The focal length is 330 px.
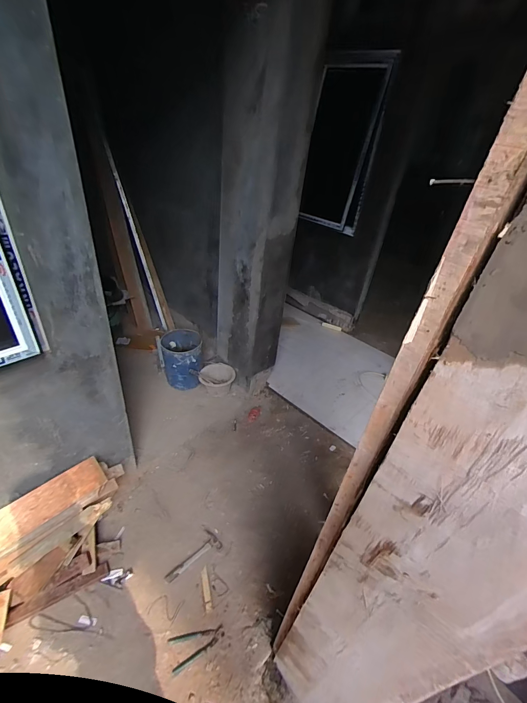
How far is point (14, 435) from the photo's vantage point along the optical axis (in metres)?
1.164

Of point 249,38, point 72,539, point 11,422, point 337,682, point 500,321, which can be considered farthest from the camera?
point 249,38

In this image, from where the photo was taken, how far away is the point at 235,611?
146.3 cm

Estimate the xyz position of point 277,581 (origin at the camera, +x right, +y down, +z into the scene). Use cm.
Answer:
(6.7, 109.4, 155.9)

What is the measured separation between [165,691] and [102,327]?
138.1 centimetres

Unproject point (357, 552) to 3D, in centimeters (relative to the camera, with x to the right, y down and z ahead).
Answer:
(19.6, 41.7, 68.0)

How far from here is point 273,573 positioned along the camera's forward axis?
5.225 ft

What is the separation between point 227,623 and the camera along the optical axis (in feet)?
4.674

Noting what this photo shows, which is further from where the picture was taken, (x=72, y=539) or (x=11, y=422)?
(x=72, y=539)

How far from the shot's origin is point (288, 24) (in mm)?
1336

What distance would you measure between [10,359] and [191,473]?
1227 millimetres

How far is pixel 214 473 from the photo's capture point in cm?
198.6

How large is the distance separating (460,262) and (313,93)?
1.664m

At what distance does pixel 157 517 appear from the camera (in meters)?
1.722

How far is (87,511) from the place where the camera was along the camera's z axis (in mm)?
1403

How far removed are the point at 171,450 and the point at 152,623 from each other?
84.5 centimetres

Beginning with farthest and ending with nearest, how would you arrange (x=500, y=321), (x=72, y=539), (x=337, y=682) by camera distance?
(x=72, y=539)
(x=337, y=682)
(x=500, y=321)

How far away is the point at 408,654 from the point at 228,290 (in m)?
1.928

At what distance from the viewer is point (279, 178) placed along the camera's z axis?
5.588 feet

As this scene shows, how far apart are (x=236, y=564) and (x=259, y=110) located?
2199 mm

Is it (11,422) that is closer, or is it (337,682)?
(337,682)

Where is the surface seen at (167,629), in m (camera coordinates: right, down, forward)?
(-0.401, 1.161, 1.369)

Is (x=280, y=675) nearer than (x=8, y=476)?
No
